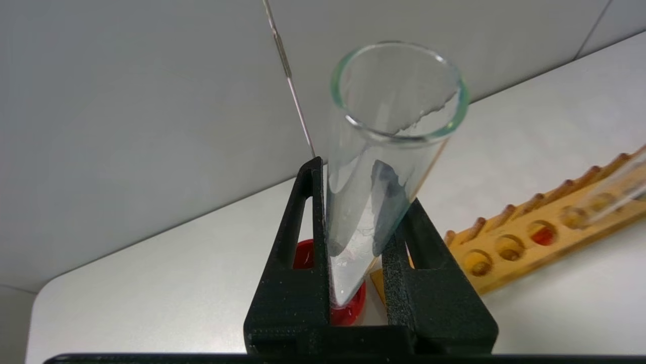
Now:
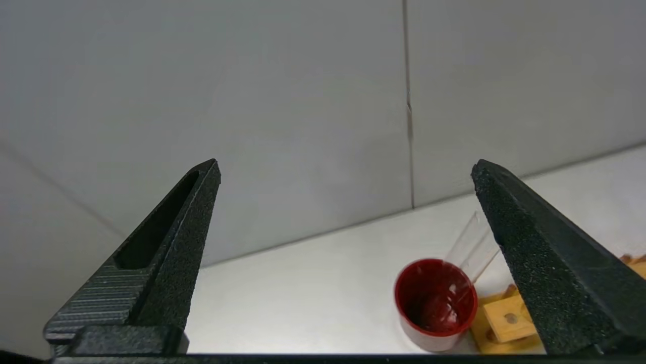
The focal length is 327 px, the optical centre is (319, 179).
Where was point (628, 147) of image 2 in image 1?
[537, 74]
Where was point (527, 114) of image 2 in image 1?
[431, 37]
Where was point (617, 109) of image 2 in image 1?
[527, 28]
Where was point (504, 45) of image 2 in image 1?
out of view
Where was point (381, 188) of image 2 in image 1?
[273, 146]
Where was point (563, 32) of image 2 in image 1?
out of view
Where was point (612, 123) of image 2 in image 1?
[522, 46]
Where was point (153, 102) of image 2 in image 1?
out of view
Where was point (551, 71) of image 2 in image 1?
out of view
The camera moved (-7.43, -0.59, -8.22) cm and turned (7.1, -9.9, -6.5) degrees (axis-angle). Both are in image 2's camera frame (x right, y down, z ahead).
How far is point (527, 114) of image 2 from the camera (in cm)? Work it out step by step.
Match in image 1: (431, 37)
Lens distortion: small
Without the rotation = (431, 37) rotated by (-7.1, 9.9, 6.5) degrees = (506, 91)
Disparity in y = 91 − 114 = -23 px
Pixels from centre = 91 − 179 = -88 px
Depth = (focal length × move down − pixels from centre × move ahead) / disparity = (327 × (-0.59) − (-88) × (-8.22)) / (-23) = (-192.93 − 723.36) / (-23) = -916.29 / (-23) = 39.8 cm
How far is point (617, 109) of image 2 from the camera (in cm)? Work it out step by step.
Match in image 1: (527, 28)
Lens distortion: small
Without the rotation = (527, 28) rotated by (-7.1, 9.9, 6.5) degrees = (620, 87)
Disparity in y = 87 − 109 = -22 px
Pixels from centre = 87 − 179 = -92 px
Depth = (focal length × move down − pixels from centre × move ahead) / disparity = (327 × (-0.59) − (-92) × (-8.22)) / (-22) = (-192.93 − 756.24) / (-22) = -949.17 / (-22) = 43.1 cm
